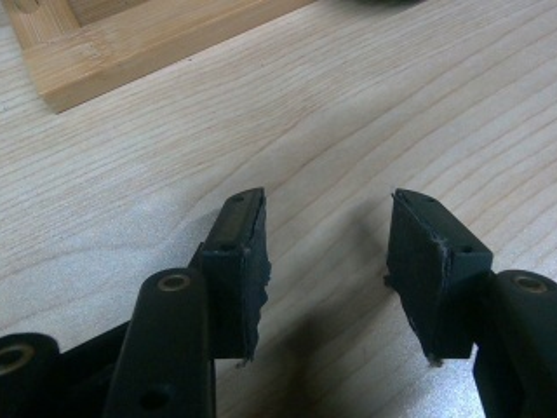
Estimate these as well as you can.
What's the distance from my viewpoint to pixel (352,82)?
13.2 cm.
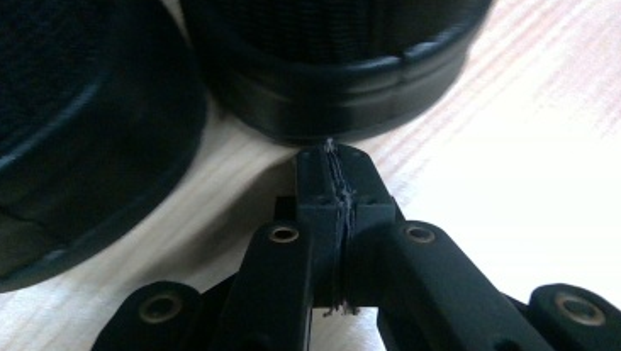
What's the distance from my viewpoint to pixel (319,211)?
7.7 cm.
